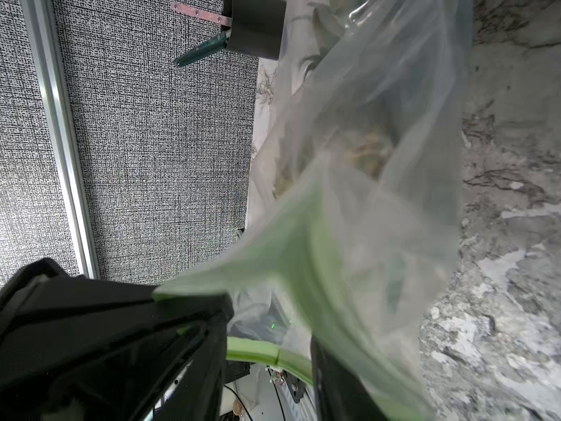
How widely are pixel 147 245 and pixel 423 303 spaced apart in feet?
2.093

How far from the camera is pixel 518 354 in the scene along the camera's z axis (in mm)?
154

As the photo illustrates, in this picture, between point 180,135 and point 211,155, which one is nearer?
point 180,135

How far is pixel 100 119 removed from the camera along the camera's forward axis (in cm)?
46.5

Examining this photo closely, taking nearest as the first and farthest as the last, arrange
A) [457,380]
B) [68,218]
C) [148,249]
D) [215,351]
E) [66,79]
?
[215,351], [457,380], [66,79], [68,218], [148,249]

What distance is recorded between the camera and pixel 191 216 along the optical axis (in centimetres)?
63.6

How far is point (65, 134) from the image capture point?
423 mm

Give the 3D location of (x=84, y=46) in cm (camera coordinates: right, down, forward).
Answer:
(-36.6, -28.5, 41.2)

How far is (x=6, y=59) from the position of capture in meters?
0.370

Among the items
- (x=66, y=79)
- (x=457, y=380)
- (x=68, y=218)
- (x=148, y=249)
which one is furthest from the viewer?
(x=148, y=249)

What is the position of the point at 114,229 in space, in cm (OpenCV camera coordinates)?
(-41.5, 4.4, 56.6)

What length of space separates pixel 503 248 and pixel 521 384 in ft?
0.251

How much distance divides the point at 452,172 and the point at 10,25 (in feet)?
2.141

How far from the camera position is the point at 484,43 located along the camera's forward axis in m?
0.157

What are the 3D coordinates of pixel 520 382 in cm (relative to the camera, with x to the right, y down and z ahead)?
(14.5, 9.7, 15.4)

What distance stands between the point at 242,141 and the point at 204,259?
1.160ft

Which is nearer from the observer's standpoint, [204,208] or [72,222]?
[72,222]

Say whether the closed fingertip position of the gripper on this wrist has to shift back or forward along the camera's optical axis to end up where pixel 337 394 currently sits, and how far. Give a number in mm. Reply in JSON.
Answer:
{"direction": "back", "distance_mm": 33}

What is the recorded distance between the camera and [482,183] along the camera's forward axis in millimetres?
163

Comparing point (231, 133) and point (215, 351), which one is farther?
point (231, 133)

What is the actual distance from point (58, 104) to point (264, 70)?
1.280ft

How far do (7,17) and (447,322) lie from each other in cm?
70.4

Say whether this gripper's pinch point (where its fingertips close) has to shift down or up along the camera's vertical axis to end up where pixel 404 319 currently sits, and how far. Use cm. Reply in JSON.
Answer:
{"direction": "down", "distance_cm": 4.0}

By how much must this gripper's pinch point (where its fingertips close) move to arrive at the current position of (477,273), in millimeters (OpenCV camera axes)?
(139, -8, 74)

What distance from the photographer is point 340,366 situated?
72mm

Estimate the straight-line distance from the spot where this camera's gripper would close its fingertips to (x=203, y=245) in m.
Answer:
0.639

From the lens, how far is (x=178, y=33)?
462 millimetres
